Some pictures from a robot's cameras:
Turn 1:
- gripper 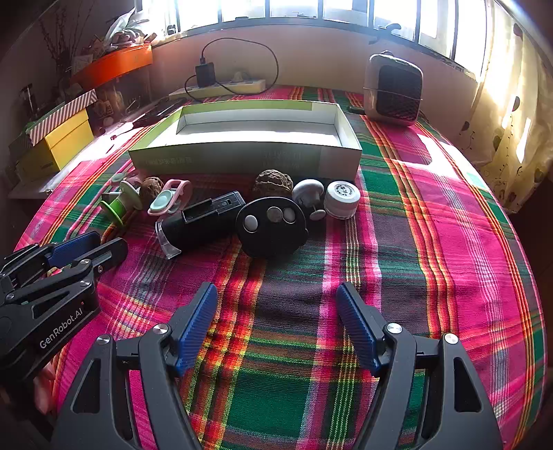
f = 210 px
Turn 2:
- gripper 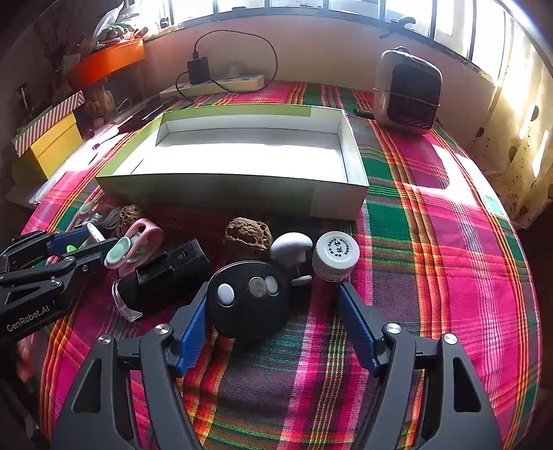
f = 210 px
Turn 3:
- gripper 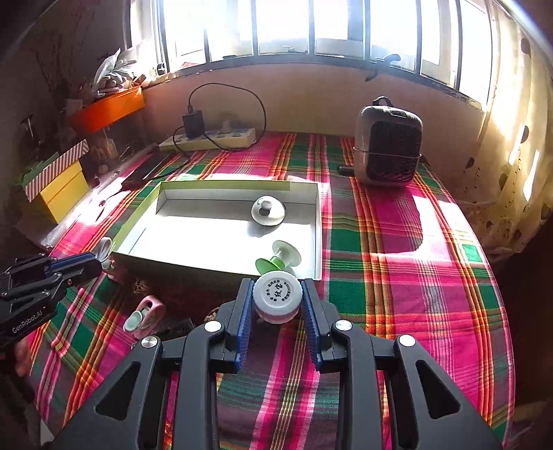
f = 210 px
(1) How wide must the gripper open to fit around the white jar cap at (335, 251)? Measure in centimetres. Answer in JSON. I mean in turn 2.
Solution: {"result_cm": 2.6}
